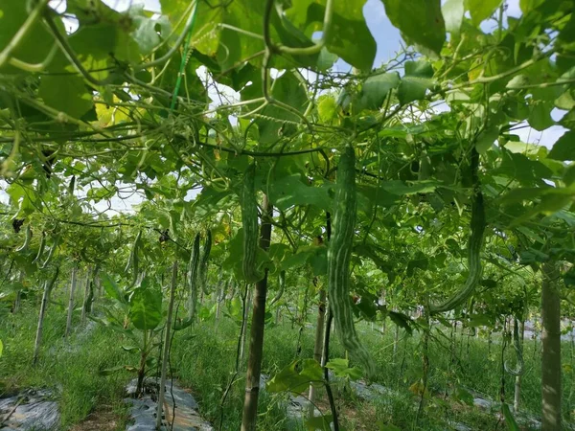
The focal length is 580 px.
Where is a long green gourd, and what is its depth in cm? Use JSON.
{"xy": [343, 260], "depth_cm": 118.8}
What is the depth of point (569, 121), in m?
1.295
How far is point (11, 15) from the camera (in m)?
1.019
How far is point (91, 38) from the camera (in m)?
0.997
